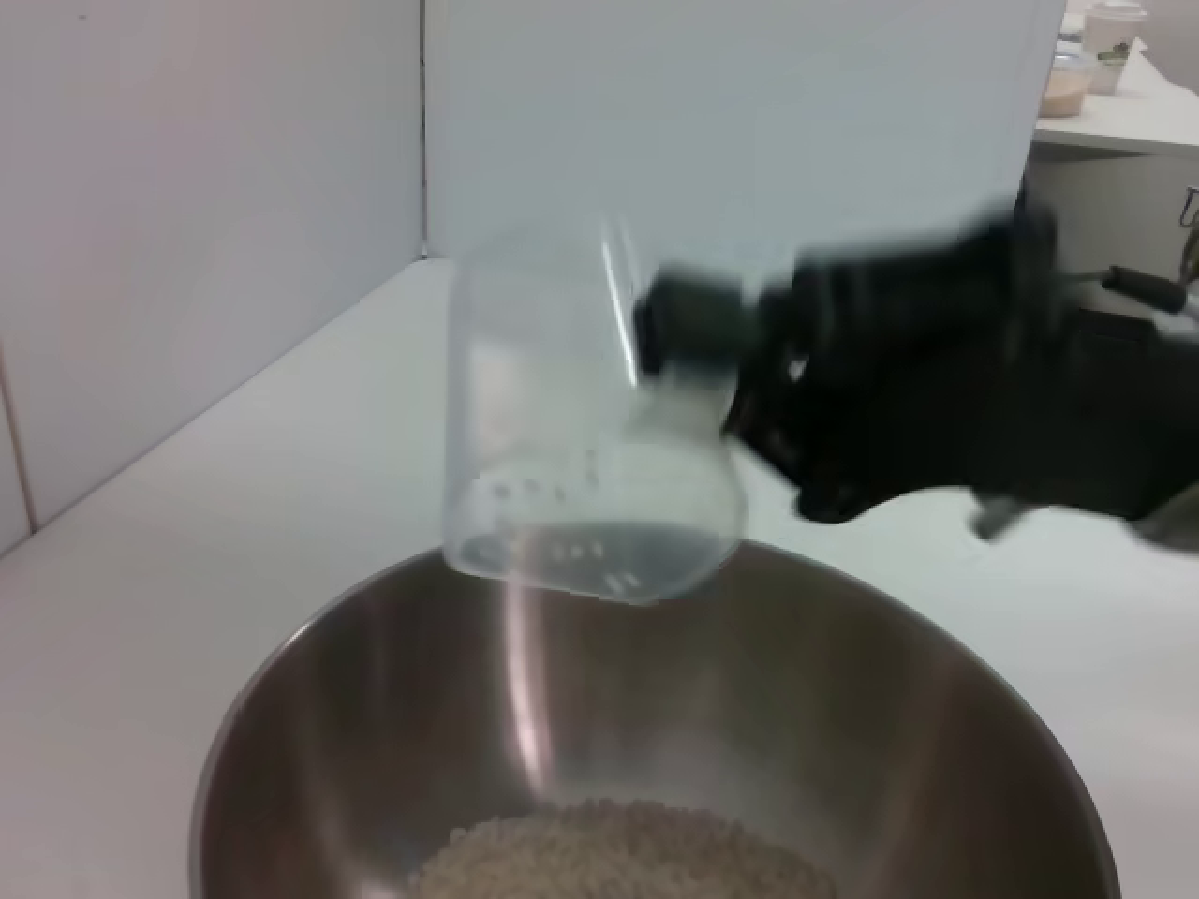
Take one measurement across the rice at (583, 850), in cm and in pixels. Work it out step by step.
Physical span ~ 11.0 cm
Endpoints: (441, 850), (787, 850)
Span in pixels = 787 - 441 = 346 px
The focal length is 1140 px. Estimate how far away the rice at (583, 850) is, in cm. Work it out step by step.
Depth = focal length * physical span / span in pixels = 1140 * 11.0 / 346 = 36.2 cm
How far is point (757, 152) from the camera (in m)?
0.732
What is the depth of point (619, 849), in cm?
36.8
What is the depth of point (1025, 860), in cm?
30.3
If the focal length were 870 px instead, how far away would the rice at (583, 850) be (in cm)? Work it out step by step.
Depth = focal length * physical span / span in pixels = 870 * 11.0 / 346 = 27.7 cm
